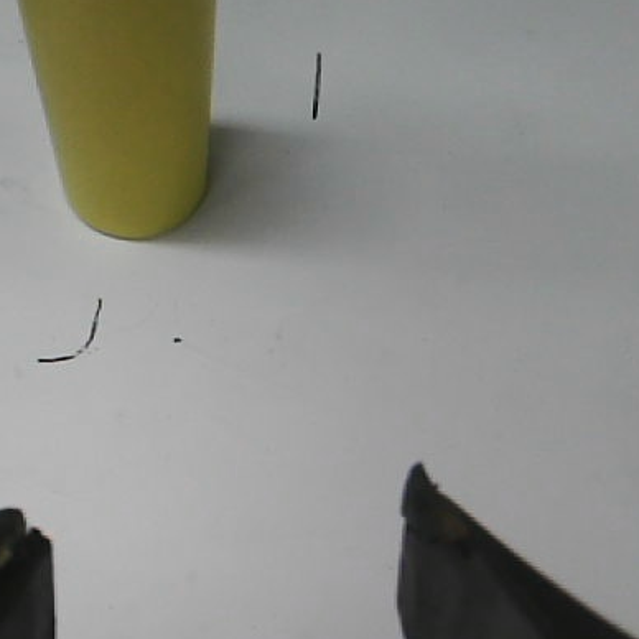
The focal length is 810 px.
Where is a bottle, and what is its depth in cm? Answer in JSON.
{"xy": [121, 33], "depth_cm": 24.0}
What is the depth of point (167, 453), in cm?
31.4
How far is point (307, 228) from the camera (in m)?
0.355
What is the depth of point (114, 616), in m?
0.291
